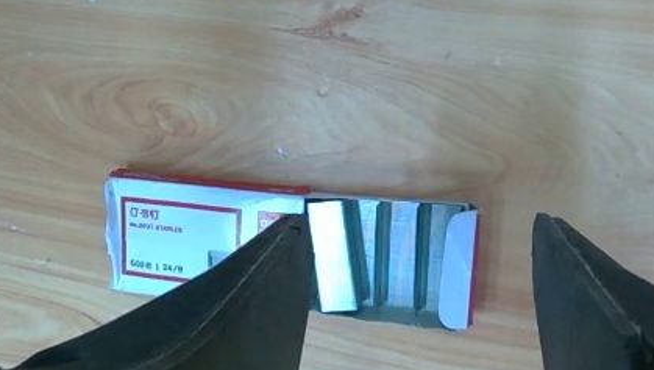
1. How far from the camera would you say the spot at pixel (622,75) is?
approximately 18.7 centimetres
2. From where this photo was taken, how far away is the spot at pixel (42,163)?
approximately 25.0 centimetres
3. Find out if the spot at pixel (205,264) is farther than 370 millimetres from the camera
no
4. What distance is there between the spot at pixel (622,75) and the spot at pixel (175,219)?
approximately 14.7 centimetres
